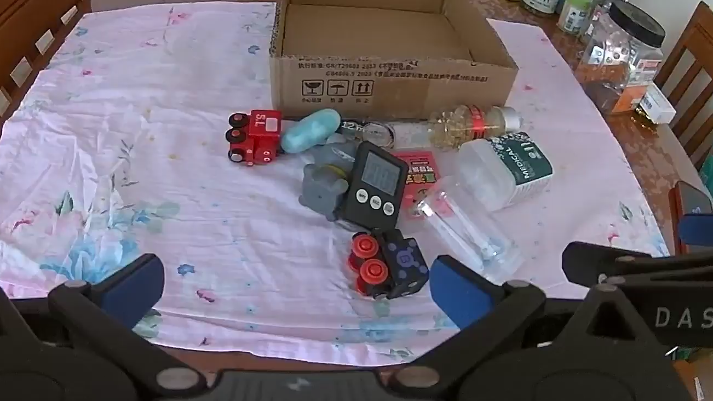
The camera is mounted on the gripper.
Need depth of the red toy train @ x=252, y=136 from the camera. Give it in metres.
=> It's 0.361 m away.
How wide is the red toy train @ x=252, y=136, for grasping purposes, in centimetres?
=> Looks like 4.9 cm.
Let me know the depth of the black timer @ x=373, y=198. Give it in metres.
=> 0.318 m.
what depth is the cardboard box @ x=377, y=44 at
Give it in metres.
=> It's about 0.491 m away.
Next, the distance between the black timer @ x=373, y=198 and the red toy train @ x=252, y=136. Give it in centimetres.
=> I get 12.1 cm.
